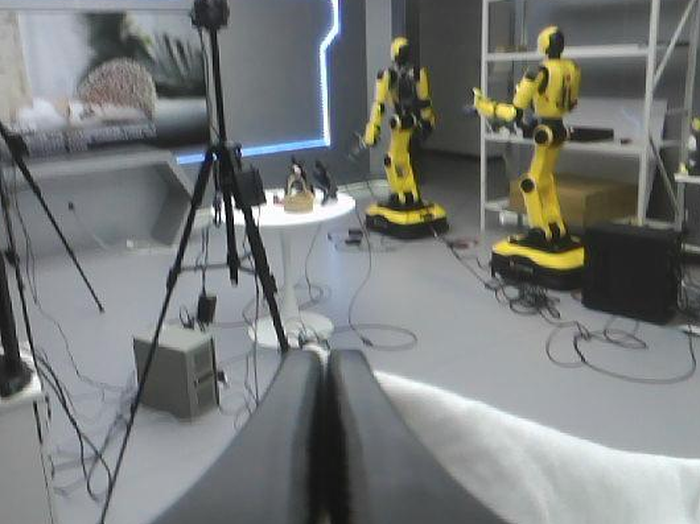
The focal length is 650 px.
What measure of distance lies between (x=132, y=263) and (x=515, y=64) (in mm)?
3479

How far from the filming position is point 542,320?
3581 mm

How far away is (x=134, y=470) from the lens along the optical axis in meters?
2.414

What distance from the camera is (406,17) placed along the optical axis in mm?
6660

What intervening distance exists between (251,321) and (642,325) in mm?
2057

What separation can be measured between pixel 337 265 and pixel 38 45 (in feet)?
9.131

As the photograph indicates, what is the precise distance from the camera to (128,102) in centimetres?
519.0

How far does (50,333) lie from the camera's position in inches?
139.75

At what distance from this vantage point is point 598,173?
5003 millimetres

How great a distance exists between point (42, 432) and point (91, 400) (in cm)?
96.8

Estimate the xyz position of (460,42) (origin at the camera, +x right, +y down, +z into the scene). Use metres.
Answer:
(1.073, -2.140, 6.316)

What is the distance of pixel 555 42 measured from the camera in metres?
4.083

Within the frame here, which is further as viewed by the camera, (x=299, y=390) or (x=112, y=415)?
(x=112, y=415)

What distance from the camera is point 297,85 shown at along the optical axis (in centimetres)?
612.2

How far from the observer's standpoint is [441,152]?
22.342ft

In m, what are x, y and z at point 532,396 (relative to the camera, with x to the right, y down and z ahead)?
(0.769, 0.566, 2.847)

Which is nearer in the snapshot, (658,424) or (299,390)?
(299,390)

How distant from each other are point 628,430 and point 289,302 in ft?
5.276

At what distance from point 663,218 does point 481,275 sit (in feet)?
4.855

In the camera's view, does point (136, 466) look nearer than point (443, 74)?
Yes

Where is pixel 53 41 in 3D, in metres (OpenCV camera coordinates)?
(-2.241, -1.671, 4.801)

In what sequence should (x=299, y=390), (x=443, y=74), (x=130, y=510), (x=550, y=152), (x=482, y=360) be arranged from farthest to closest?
(x=443, y=74) → (x=550, y=152) → (x=482, y=360) → (x=130, y=510) → (x=299, y=390)

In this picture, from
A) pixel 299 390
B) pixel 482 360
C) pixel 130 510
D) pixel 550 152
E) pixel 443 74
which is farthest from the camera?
pixel 443 74
